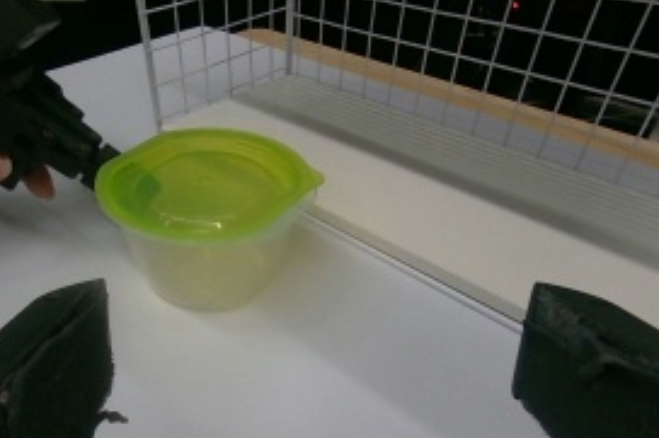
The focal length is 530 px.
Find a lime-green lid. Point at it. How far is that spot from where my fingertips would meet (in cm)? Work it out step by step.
Where the fingertips would meet: at (302, 328), depth ≈ 11.2 cm
Lime-green lid: at (202, 185), depth ≈ 29.6 cm
Forward = object depth − fingertip depth = 29.6 − 11.2 = 18.4 cm
Right of the fingertips ≈ -4.1 cm
Down from the fingertips ≈ -6.7 cm
Total distance = √(forward² + right² + down²) = √(18.4² + (-4.1)² + (-6.7)²) = 20.0 cm
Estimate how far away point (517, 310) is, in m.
0.264
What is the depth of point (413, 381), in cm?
24.7
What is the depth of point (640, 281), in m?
0.274
